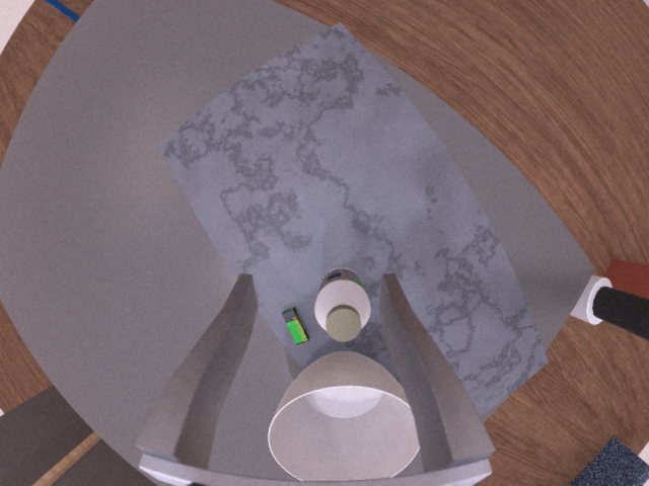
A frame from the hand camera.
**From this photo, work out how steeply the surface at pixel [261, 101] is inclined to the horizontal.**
About 0°

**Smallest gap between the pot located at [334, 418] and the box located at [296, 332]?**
About 28mm

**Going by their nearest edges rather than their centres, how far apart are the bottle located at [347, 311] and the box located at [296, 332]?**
About 42mm

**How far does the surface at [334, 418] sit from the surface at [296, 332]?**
About 161mm

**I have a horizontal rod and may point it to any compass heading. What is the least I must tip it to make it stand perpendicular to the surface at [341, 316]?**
About 90°

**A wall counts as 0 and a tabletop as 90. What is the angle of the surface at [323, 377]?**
About 3°

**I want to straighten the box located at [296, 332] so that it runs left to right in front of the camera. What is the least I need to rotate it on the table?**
About 67°

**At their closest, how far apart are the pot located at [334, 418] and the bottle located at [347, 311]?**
About 42mm

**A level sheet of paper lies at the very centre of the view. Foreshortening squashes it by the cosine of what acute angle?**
About 5°

